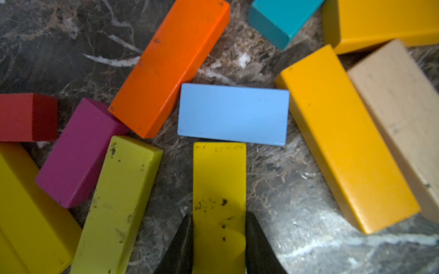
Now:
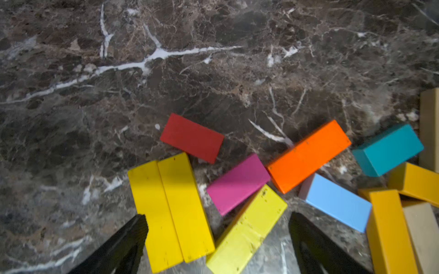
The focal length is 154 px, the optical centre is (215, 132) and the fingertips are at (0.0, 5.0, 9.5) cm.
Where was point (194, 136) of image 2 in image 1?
out of view
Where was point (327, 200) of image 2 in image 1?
[212, 118]
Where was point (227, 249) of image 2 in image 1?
[87, 250]
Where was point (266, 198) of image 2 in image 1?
[118, 156]
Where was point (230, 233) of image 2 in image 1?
[85, 227]
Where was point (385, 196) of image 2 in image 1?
[309, 64]
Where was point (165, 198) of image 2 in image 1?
out of view
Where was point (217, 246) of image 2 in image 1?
[73, 253]
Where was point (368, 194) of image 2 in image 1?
[281, 77]
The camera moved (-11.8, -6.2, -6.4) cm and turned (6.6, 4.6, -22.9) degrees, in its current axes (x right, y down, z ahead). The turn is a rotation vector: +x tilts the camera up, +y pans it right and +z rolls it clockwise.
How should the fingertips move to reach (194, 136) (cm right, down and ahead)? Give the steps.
In image 1: out of view, so can't triangulate
Depth by eye ~ 15.8 cm
Right of the camera = (x - centre x) * depth / focal length = (194 - 215) * 15.8 / 154 = -2.2 cm
Down from the camera = (y - centre y) * depth / focal length = (136 - 132) * 15.8 / 154 = 0.4 cm
From the fingertips = (right, down, depth) - fingertips = (-2.2, 0.4, 15.8) - (0.0, 5.0, 9.5) = (-2.2, -4.6, 6.3) cm
Would closing now pinch that exact spot? no
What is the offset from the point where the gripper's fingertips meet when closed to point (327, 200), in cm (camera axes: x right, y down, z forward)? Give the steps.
In image 1: (212, 118)
Lens distortion: small
Corrected for the turn = (212, 118) rotated by (-6.6, -4.6, 22.9) degrees = (202, 133)
Parallax in x = 202 - 327 = -125 px
Pixels from centre = 202 - 215 = -13 px
Depth = (focal length * move right - pixels from centre * move ahead) / parallax = (154 * (-11.8) - (-13) * (-6.4)) / (-125) = (-1817.2 - 83.2) / (-125) = -1900.4 / (-125) = 15.2 cm
Right of the camera ~ 11.1 cm
Down from the camera ~ 6.3 cm
From the fingertips = (right, down, depth) - fingertips = (11.1, 6.3, 15.2) - (0.0, 5.0, 9.5) = (11.1, 1.3, 5.7) cm
Would closing now pinch that exact spot? no
